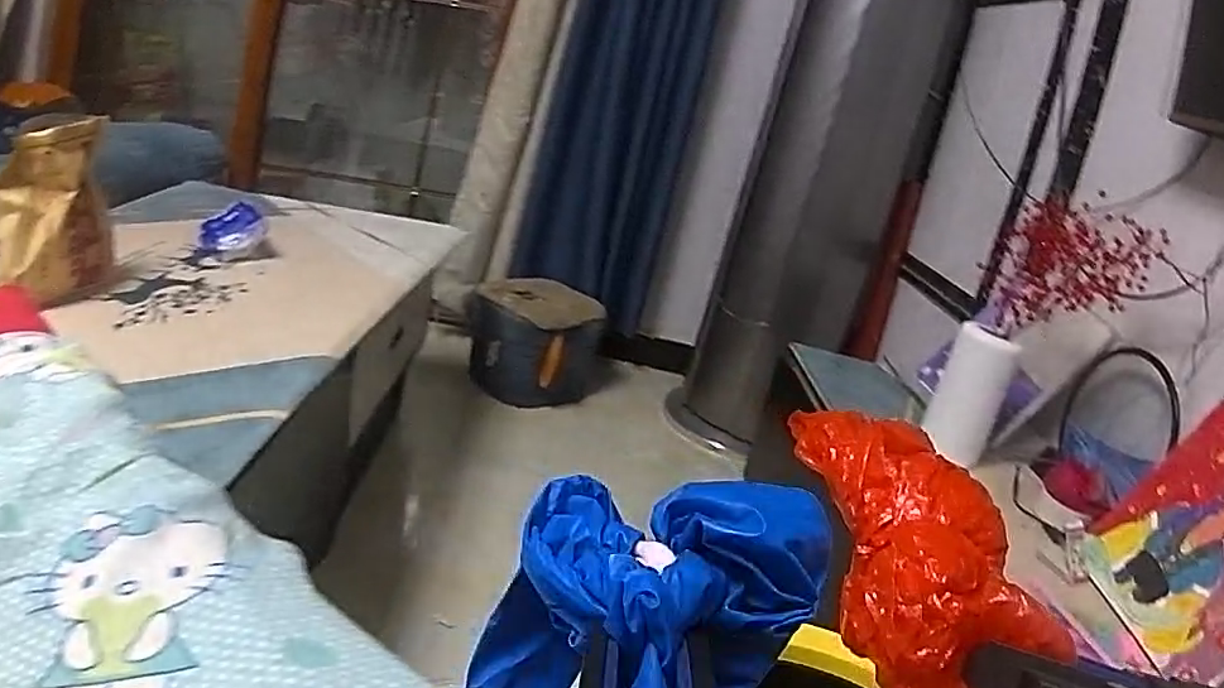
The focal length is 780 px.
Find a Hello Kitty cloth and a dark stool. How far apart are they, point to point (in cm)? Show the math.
Hello Kitty cloth: at (60, 582), depth ≈ 26.3 cm
Dark stool: at (534, 336), depth ≈ 176.3 cm
Offset in the image plane ≈ 32.6 cm
Depth offset = 176.3 − 26.3 = 150.0 cm
Distance = √(offset in the image plane² + depth offset²) = √(32.6² + 150.0²) = 153.5 cm
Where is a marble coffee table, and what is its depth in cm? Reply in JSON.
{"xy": [350, 282], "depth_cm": 112.6}
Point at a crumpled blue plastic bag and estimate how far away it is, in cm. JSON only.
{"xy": [652, 596], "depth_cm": 11.0}
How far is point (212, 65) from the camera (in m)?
1.97
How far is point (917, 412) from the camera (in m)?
1.20
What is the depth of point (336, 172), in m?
2.22
